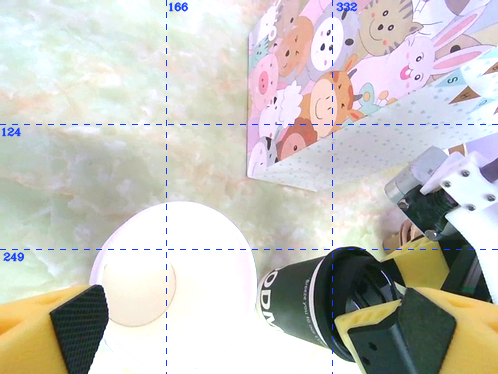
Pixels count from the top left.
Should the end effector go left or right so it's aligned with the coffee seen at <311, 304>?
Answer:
Right
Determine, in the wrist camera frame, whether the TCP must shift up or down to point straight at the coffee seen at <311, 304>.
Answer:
Down
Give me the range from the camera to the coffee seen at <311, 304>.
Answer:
24.0 centimetres
